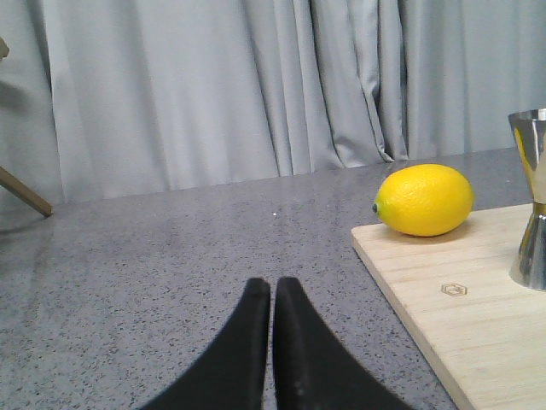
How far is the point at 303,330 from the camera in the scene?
0.085m

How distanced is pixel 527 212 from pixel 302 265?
22.8 cm

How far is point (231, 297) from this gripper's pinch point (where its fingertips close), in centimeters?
25.8

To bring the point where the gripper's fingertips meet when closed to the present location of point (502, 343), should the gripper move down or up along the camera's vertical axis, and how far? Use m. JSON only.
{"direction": "down", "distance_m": 0.056}

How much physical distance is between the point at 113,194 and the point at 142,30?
285mm

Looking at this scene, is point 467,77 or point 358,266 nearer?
point 358,266

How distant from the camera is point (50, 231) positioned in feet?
1.989

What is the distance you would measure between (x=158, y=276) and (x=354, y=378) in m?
0.380

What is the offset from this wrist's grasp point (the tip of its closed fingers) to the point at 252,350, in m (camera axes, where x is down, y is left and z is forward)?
(-0.003, 0.004, -0.039)

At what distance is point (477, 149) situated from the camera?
2.614ft

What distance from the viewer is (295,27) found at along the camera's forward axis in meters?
0.681

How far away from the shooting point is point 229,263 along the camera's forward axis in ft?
1.413

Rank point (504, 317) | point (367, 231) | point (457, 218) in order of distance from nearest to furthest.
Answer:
point (504, 317)
point (457, 218)
point (367, 231)

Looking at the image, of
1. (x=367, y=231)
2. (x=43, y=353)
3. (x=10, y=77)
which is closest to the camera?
(x=43, y=353)

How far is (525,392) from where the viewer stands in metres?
0.206

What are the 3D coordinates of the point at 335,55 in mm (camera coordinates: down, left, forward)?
(-216, -102, 692)

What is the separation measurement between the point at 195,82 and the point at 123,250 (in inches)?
13.38

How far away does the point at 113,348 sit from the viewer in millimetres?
314

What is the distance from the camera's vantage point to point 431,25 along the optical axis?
0.703m

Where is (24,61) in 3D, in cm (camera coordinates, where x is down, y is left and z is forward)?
(-20.1, 39.9, 68.0)

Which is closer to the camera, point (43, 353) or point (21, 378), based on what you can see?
point (21, 378)

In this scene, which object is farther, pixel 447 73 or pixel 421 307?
pixel 447 73

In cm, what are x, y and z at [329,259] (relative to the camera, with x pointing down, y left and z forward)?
(7.0, -5.5, 41.1)

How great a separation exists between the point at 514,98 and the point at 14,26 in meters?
0.844

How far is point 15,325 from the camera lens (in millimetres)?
365

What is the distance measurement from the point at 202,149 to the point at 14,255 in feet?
1.092

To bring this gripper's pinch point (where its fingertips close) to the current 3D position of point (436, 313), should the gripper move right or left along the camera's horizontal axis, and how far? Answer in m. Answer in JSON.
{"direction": "right", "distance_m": 0.106}
